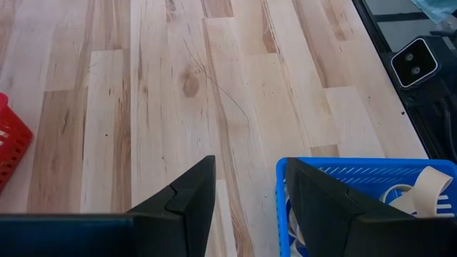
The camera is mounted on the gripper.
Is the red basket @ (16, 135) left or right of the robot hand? left
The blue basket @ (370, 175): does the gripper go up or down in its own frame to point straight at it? down
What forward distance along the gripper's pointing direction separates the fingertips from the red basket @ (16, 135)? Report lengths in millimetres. 89
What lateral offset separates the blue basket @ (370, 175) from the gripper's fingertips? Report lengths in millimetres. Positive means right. +111
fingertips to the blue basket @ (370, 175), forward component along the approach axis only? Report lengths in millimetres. 78
